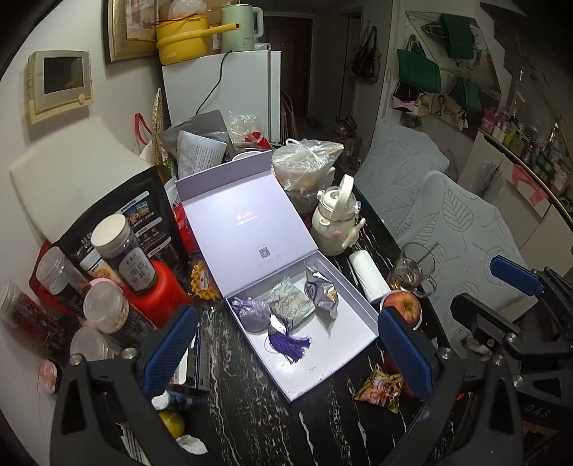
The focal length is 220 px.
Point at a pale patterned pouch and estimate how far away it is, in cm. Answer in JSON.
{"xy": [292, 305], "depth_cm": 40.0}
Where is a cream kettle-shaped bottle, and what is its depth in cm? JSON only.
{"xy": [335, 222], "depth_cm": 44.1}
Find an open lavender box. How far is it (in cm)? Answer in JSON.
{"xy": [324, 362], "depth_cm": 35.8}
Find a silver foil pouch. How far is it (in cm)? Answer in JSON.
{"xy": [322, 292], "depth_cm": 39.8}
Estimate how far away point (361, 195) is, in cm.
70.4
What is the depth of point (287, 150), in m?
0.513
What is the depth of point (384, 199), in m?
0.845
